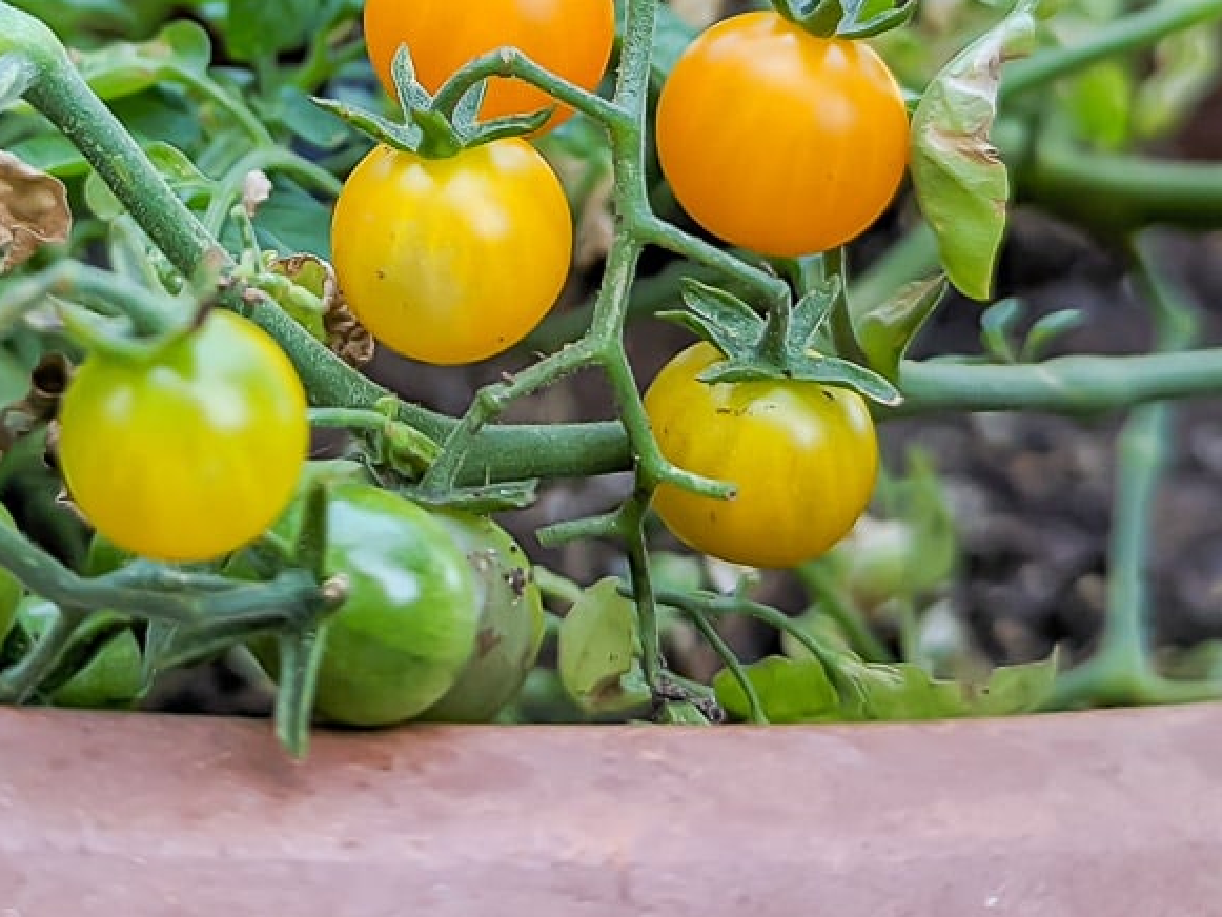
- I need the width of the yellow cherry tomato at (186, 442). I need it in m.
- 0.020 m.
- For my lab report, what is the width of the green unripe tomato at (392, 606)? I need it in m.
- 0.020 m.
- Estimate depth: the cherry tomato at (491, 9). I need it in m.
- 0.291 m.
